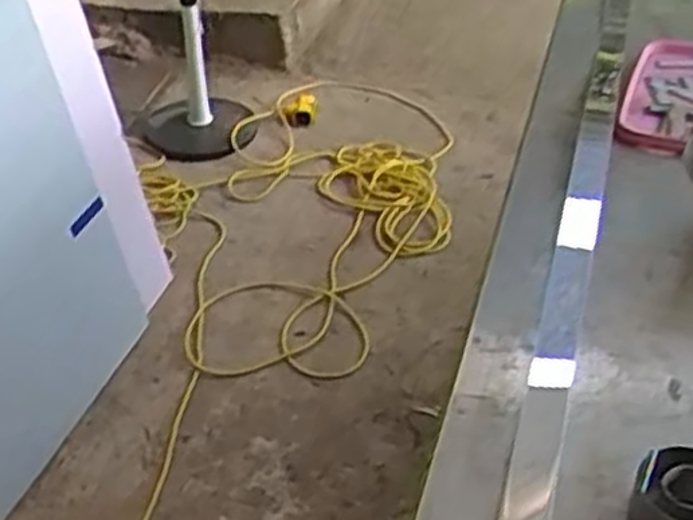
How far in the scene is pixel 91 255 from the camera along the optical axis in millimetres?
1656

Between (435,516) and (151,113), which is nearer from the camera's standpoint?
(435,516)

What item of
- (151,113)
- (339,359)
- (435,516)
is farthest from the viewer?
(151,113)

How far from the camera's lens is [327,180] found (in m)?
2.33

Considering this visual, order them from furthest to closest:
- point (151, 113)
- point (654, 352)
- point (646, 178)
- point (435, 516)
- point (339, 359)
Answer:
point (151, 113), point (339, 359), point (646, 178), point (654, 352), point (435, 516)

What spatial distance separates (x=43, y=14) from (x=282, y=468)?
2.597ft

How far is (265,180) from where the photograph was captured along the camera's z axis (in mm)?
2295

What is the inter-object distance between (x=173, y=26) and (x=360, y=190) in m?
0.68

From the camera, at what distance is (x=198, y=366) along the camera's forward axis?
70.79 inches

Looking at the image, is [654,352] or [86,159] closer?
[654,352]

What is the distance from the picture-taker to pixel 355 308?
190.5 cm

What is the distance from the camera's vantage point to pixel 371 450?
1.62m

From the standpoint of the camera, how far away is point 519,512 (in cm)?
54.5

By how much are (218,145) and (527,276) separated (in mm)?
1772

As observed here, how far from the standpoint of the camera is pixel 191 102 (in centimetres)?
243.0

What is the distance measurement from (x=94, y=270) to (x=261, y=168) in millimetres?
744

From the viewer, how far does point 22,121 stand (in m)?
1.53

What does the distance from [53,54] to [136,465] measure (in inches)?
26.20

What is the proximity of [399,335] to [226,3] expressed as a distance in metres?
1.33

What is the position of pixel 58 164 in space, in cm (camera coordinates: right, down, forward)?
(-46.5, -15.4, 158.1)

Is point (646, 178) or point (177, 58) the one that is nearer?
point (646, 178)

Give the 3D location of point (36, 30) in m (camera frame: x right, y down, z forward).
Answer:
(-0.474, -0.352, 1.501)

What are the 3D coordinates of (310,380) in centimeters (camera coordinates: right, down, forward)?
(-6.4, 21.5, 177.0)
